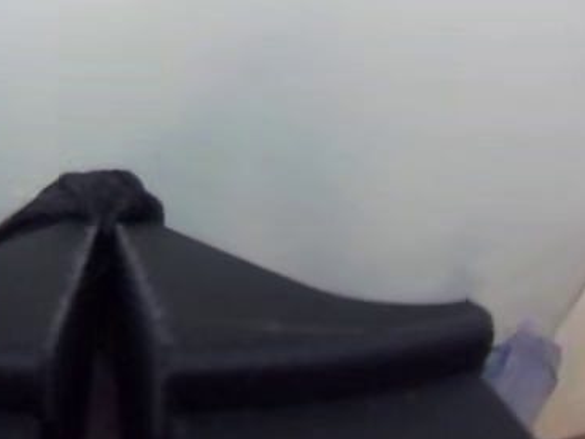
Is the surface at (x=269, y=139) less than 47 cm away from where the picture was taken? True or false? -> False
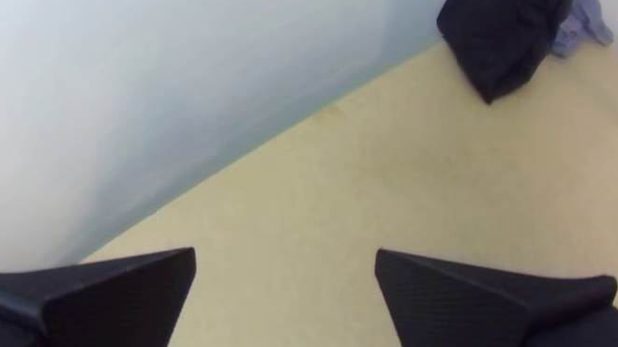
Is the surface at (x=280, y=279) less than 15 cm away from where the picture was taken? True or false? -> False
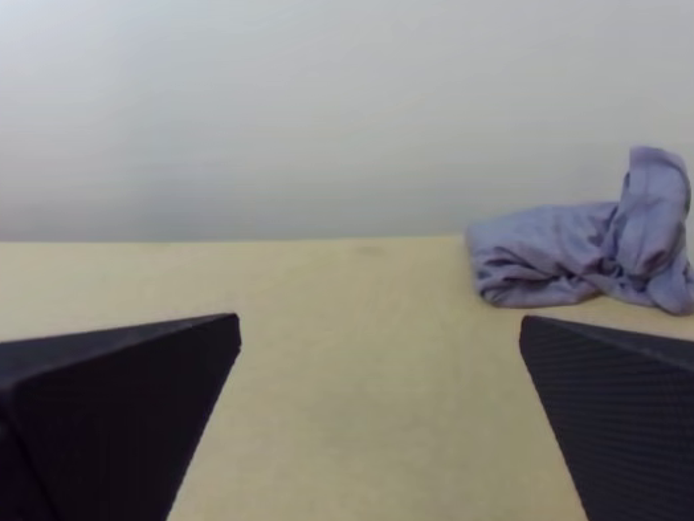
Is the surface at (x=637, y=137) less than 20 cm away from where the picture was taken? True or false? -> False
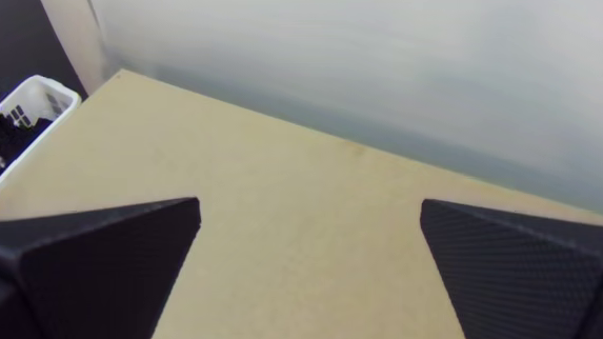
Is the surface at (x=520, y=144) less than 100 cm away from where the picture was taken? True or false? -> True
